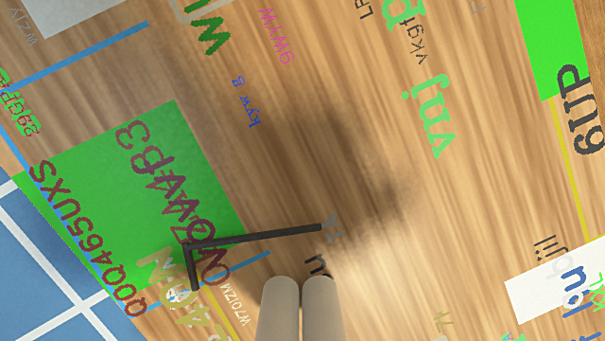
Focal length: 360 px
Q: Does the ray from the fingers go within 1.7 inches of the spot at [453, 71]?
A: No
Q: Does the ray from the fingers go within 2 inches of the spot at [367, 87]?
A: No
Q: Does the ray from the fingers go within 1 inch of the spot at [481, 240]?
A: No
